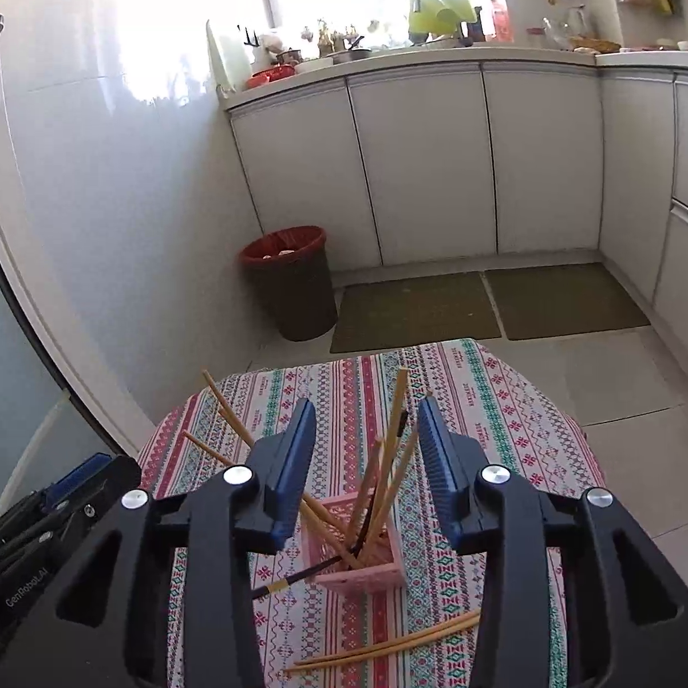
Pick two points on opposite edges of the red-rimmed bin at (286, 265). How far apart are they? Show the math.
Actual size ~ 36.4 cm
Edge pixels: (279, 230), (298, 340)
Size in the image = sqrt((298 - 279)**2 + (340 - 230)**2) = 112 px
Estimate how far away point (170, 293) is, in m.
0.698
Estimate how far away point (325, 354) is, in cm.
101.7
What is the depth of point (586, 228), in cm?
102.8
